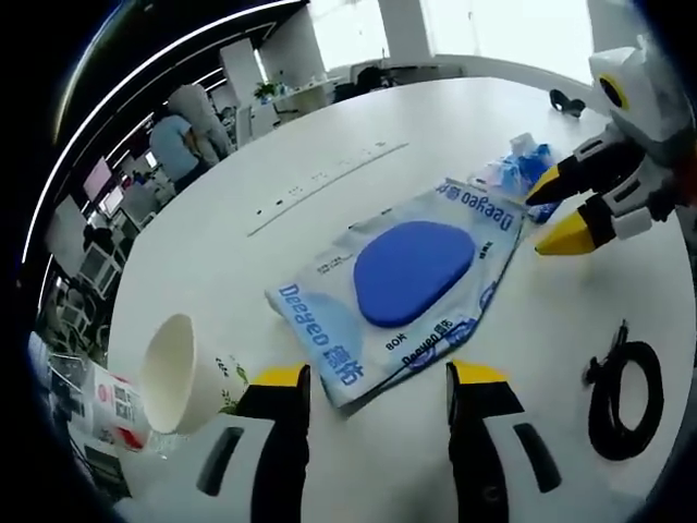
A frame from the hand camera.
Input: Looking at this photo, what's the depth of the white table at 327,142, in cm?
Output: 42.4 cm.
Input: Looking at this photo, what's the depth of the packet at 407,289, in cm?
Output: 16.3 cm.
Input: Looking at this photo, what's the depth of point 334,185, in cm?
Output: 29.7 cm.
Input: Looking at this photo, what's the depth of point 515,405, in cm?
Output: 6.6 cm.
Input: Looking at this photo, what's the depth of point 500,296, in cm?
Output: 15.7 cm.
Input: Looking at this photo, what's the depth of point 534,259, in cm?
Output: 16.8 cm.
